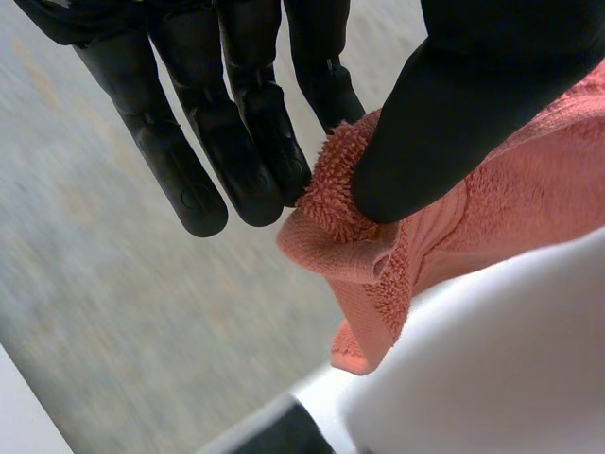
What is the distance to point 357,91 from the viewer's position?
626mm

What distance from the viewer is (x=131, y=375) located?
538mm

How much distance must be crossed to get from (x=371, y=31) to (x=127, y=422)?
0.729 m

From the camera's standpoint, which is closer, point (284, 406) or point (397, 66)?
point (284, 406)

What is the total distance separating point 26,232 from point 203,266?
0.814 feet

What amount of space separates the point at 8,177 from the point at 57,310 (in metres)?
0.199

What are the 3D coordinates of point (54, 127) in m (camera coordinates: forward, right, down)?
(0.530, -0.359, -0.149)

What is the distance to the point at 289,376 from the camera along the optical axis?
58.7cm

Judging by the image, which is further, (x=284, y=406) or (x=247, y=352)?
(x=247, y=352)

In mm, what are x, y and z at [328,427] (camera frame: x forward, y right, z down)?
(443, 30, 236)

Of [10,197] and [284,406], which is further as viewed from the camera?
[10,197]

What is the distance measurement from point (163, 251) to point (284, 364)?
0.257 metres

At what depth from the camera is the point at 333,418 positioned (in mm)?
454

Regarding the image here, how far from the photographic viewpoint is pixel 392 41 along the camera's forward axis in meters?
0.638

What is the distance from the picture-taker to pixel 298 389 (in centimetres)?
57.6

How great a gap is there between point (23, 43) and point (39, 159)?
16.8 cm

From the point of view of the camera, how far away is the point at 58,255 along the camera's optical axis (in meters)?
0.525

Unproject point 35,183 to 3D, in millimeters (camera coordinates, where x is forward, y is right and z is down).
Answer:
(523, -381, -67)

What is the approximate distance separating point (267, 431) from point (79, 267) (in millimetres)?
379

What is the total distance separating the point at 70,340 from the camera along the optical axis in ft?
1.717

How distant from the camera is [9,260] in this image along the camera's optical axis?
20.19 inches
